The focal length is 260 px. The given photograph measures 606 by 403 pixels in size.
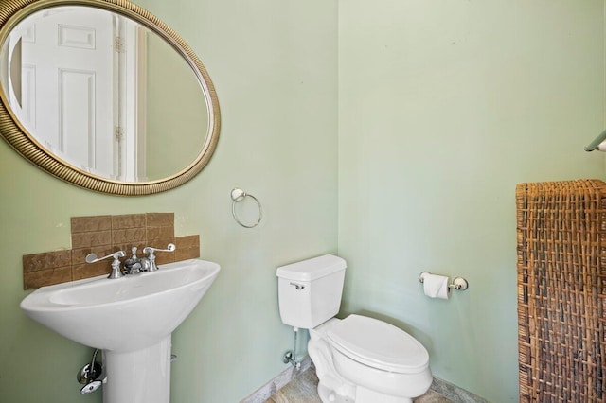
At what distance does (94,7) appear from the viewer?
0.89 metres

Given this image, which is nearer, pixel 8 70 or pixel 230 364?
pixel 8 70

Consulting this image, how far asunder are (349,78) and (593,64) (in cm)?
121

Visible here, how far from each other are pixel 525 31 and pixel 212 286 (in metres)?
1.94

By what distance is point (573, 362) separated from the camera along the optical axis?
2.83 ft

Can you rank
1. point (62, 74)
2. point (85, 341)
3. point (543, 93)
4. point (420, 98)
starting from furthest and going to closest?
1. point (420, 98)
2. point (543, 93)
3. point (62, 74)
4. point (85, 341)

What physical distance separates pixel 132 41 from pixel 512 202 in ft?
6.03

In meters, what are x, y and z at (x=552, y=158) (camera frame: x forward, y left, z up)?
(1.18, -1.16, 0.20)

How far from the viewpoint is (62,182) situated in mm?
830

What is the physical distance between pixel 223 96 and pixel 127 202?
66 cm

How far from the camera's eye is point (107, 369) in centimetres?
82

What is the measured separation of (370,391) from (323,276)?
59cm

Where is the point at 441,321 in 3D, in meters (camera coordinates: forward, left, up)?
(1.47, -0.80, -0.69)

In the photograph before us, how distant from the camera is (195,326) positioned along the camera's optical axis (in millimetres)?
1153

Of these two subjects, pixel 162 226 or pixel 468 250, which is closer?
pixel 162 226

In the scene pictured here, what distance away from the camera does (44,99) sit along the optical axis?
0.80 meters

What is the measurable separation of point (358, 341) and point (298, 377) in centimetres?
66

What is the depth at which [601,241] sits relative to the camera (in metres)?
0.83

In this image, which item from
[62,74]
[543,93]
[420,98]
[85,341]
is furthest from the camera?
[420,98]

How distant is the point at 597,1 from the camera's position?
1086 mm

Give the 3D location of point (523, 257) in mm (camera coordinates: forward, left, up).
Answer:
(969, -836, -214)

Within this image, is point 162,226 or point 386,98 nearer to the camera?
point 162,226

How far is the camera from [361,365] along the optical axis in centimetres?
113
